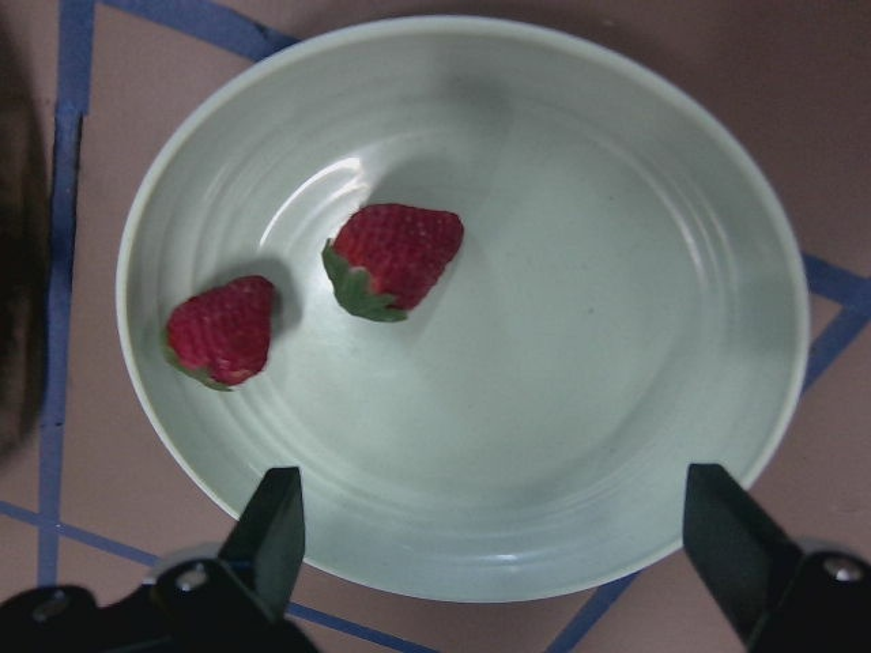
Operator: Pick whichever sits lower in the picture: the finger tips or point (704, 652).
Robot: point (704, 652)
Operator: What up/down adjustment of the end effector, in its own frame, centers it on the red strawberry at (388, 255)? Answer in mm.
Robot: 55 up
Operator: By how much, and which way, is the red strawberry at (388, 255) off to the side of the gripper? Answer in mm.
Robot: 27 to the left
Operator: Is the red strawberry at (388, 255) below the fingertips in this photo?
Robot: no
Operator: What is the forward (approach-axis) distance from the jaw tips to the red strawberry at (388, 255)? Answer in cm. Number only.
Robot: 1.4
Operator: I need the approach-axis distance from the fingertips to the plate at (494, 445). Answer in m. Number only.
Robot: 0.062
